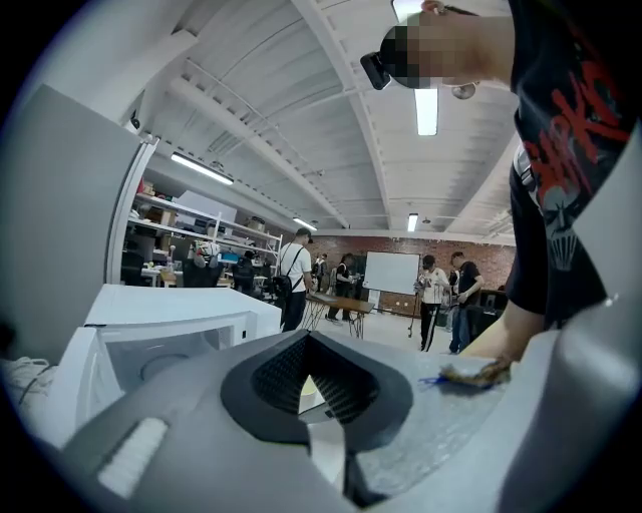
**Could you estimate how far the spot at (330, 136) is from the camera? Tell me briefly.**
The distance from the camera to the spot at (330, 136) is 173cm.

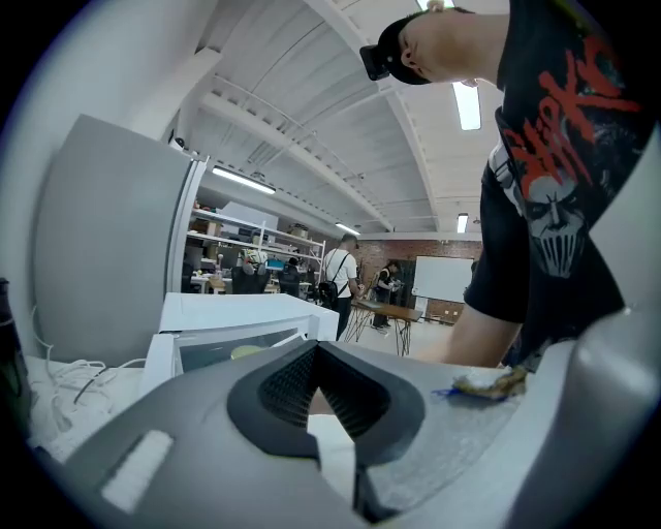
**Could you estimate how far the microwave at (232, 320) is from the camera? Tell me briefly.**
The distance from the camera to the microwave at (232, 320) is 28cm.

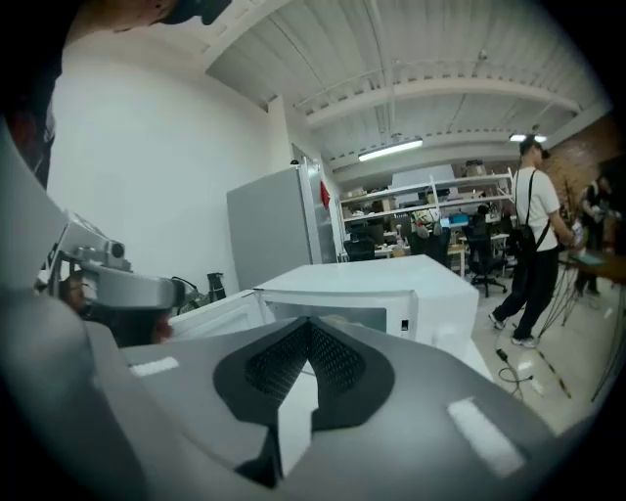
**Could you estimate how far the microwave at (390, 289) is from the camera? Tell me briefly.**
The distance from the camera to the microwave at (390, 289) is 22cm.

